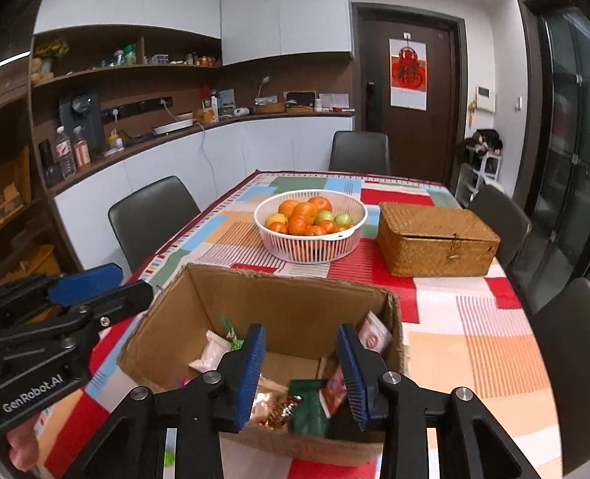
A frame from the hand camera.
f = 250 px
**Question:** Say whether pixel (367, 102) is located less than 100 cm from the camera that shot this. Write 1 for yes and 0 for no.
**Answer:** 0

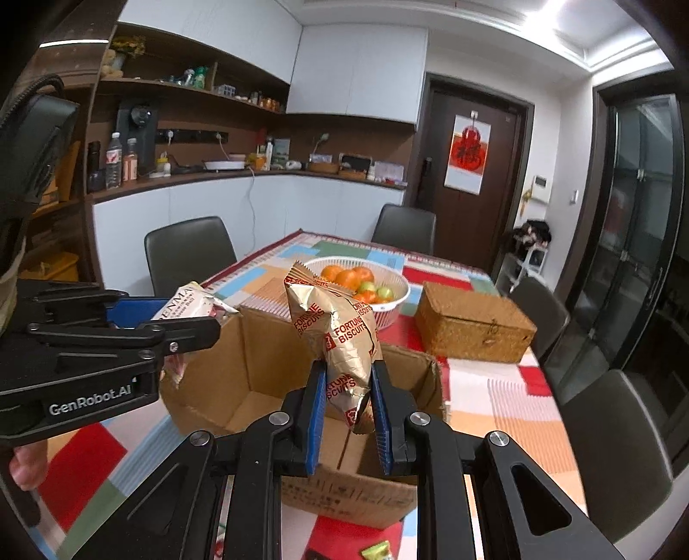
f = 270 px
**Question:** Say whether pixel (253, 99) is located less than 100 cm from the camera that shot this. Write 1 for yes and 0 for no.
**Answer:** 0

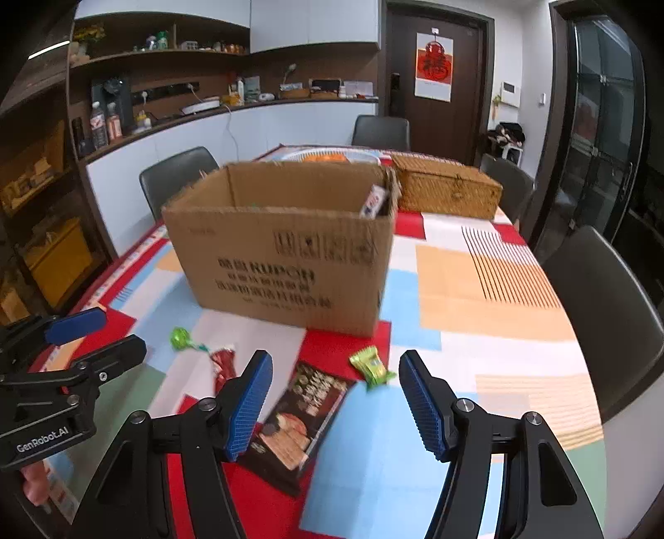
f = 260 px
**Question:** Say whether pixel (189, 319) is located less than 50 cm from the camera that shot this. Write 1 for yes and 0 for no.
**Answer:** 1

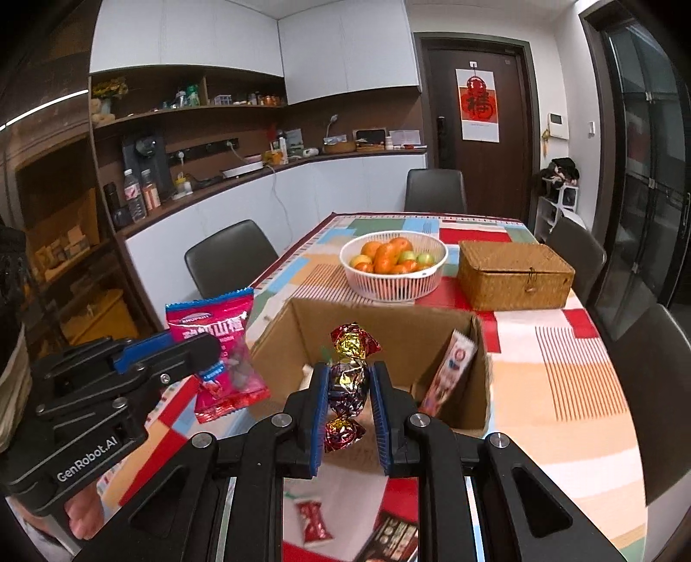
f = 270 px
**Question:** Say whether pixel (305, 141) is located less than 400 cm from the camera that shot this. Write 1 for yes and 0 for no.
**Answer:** 1

